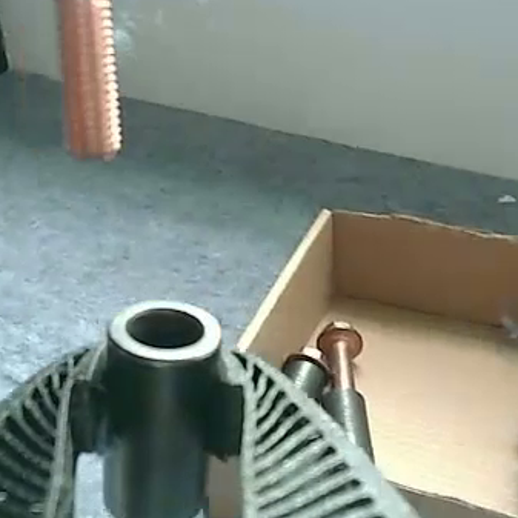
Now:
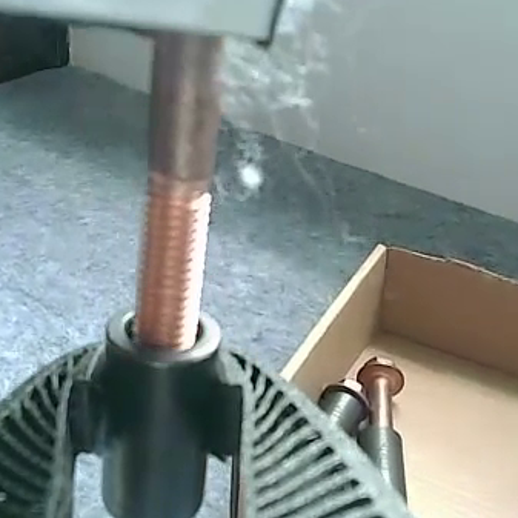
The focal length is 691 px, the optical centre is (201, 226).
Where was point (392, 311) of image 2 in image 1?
[345, 274]
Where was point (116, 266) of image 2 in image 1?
[70, 266]
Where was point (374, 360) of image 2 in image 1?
[331, 325]
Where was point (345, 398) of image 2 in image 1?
[305, 367]
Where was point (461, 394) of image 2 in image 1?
[421, 346]
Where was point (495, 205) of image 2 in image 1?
[442, 156]
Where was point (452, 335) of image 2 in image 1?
[406, 290]
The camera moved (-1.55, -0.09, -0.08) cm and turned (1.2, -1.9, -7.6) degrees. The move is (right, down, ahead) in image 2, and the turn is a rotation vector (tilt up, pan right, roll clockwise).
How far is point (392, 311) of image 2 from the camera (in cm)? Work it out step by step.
Match in image 1: (345, 274)
Lens distortion: small
Without the rotation = (345, 274) rotated by (-1.2, 1.9, 7.6) degrees = (361, 309)
Parallax in x = 361 − 392 = -31 px
Pixels from centre = 361 − 201 = 160 px
Depth = (focal length × move right − pixels from centre × move ahead) ÷ parallax = (691 × (-1.55) − 160 × (-0.08)) ÷ (-31) = (-1071.05 − (-12.8)) ÷ (-31) = -1058.25 ÷ (-31) = 34.1 cm
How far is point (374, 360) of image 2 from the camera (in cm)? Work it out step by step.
Match in image 1: (331, 325)
Lens distortion: small
Without the rotation = (331, 325) rotated by (-1.2, 1.9, 7.6) degrees = (340, 359)
Parallax in x = 340 − 374 = -34 px
Pixels from centre = 340 − 201 = 139 px
Depth = (focal length × move right − pixels from centre × move ahead) ÷ parallax = (691 × (-1.55) − 139 × (-0.08)) ÷ (-34) = (-1071.05 − (-11.12)) ÷ (-34) = -1059.93 ÷ (-34) = 31.2 cm
